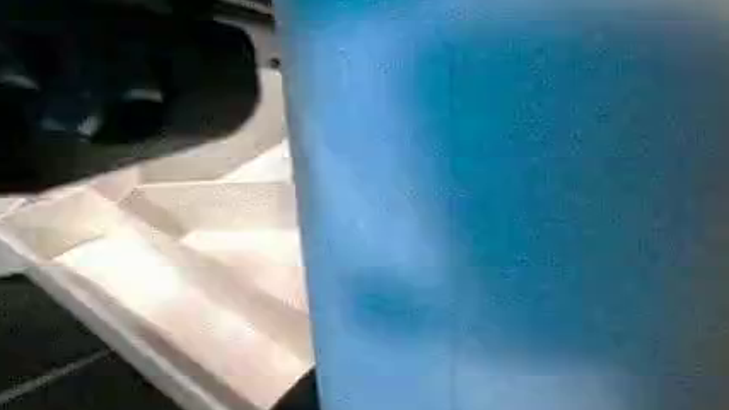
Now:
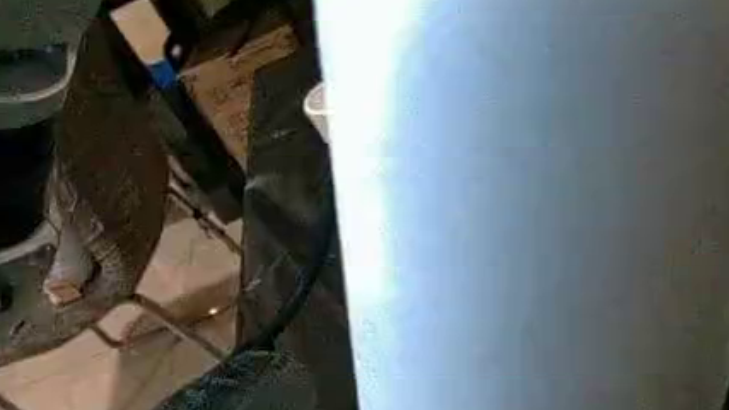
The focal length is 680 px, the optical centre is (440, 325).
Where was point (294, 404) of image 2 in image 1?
on the gripper
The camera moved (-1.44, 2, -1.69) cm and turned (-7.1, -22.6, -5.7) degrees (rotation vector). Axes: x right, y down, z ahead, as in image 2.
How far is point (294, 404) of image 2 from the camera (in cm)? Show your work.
Same point in image 1: it moves with the camera, so can't triangulate
Depth by eye ≈ 8.1 cm
